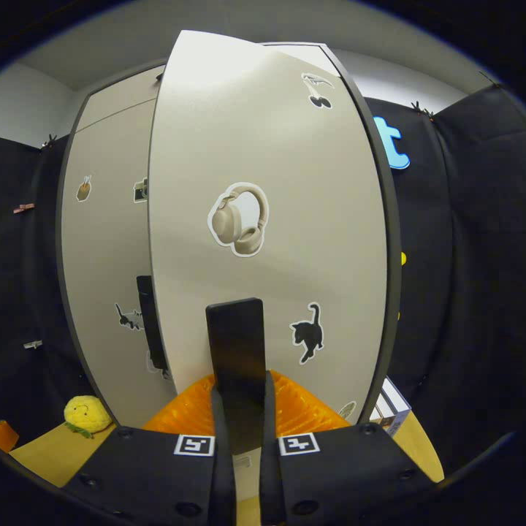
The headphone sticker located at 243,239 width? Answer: Around 34mm
